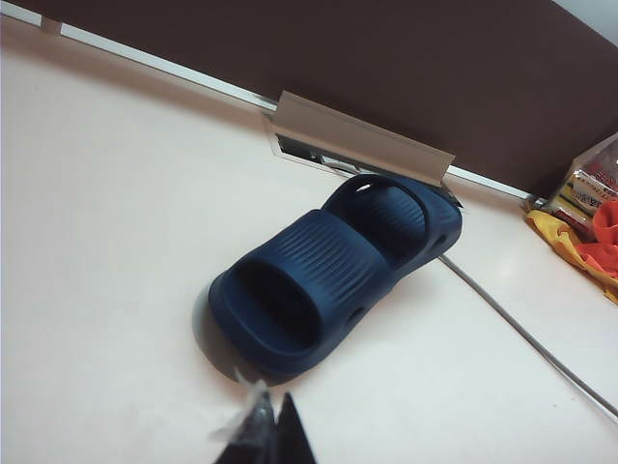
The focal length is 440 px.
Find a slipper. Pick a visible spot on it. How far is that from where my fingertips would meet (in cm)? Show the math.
Where the fingertips would meet: pixel (274, 409), depth: about 9.5 cm
Slipper: pixel (291, 300), depth: about 35.3 cm
Ahead = object depth - fingertip depth = 35.3 - 9.5 = 25.8 cm
Right of the fingertips: about -1.2 cm
Down from the fingertips: about 1.6 cm
Straight-line distance = sqrt(ahead^2 + right^2 + down^2) = sqrt(25.8^2 + (-1.2)^2 + 1.6^2) = 25.9 cm
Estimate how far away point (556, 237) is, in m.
0.852
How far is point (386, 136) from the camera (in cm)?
77.0
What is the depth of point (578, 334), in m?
0.627
